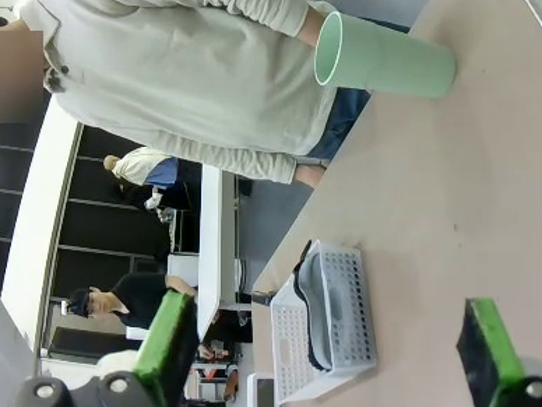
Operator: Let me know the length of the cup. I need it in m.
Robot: Approx. 0.172 m.
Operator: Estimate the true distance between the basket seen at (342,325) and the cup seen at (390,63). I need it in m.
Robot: Approx. 0.376 m.
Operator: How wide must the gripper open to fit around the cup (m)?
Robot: Approx. 0.074 m.
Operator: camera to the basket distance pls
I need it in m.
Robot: Approx. 0.697 m.
